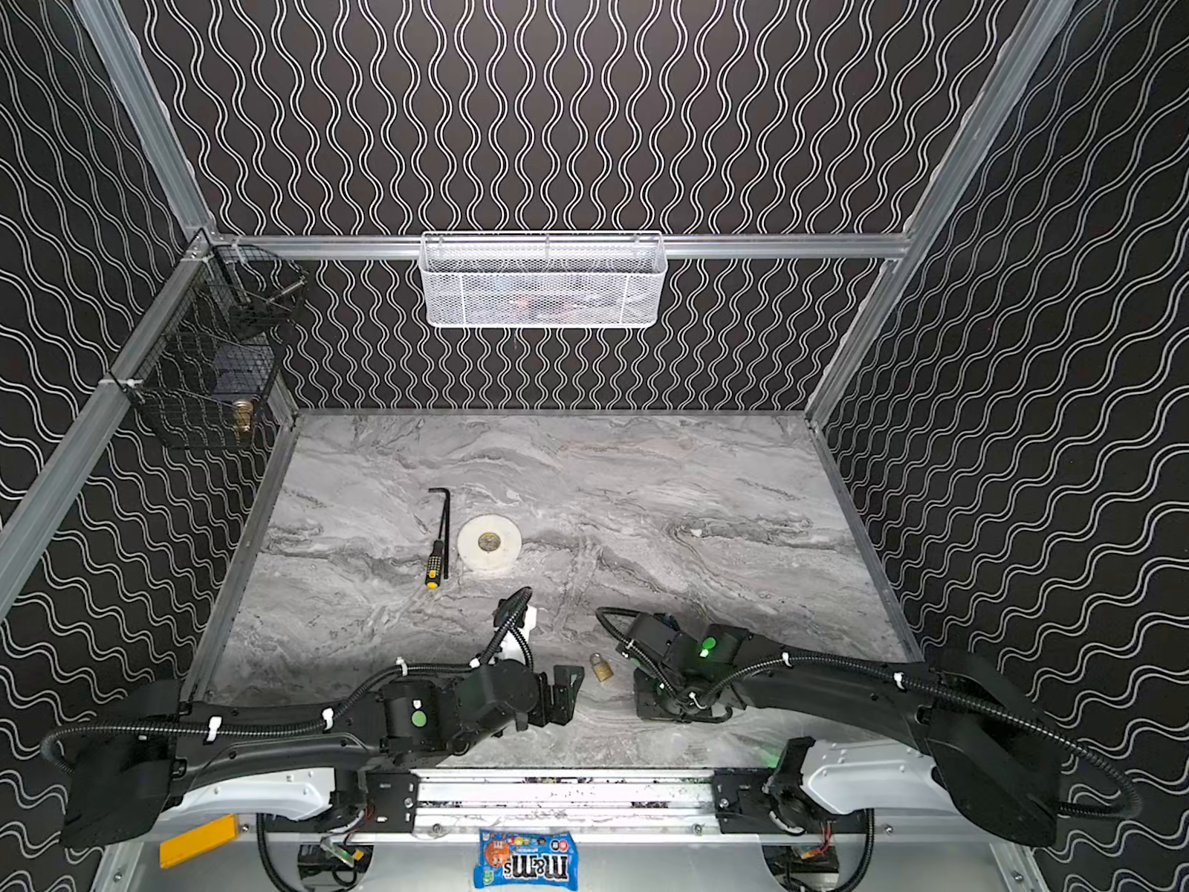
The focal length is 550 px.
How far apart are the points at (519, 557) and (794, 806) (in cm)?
52.9
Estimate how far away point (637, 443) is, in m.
1.171
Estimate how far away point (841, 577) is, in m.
0.975
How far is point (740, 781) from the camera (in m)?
0.769
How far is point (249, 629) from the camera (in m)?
0.917
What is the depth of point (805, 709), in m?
0.531
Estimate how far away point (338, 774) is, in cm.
64.4
